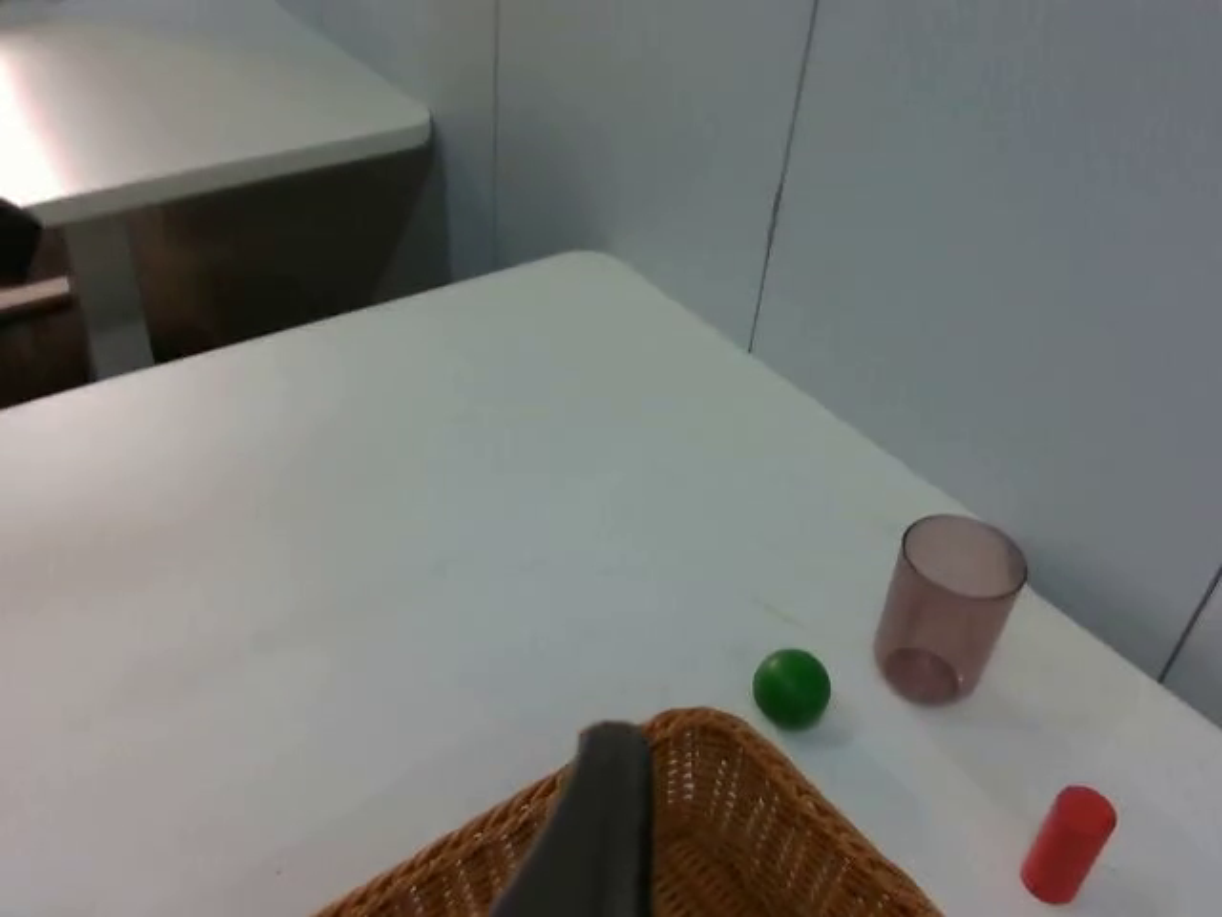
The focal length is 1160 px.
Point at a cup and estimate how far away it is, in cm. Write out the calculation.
Location: (961, 574)
Edges: (901, 694), (980, 524)
Apparent size = √((980 - 901)² + (694 - 524)²) = 187 px
Real size ≈ 11.3 cm
Depth = focal length × real size / apparent size = 1160 × 11.3 / 187 = 70.1 cm
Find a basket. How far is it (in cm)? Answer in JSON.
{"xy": [749, 841], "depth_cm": 58.7}
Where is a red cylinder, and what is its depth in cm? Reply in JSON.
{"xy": [1079, 822], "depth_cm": 57.1}
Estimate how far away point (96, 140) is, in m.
1.231
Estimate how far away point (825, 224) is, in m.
0.901
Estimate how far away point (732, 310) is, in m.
1.024
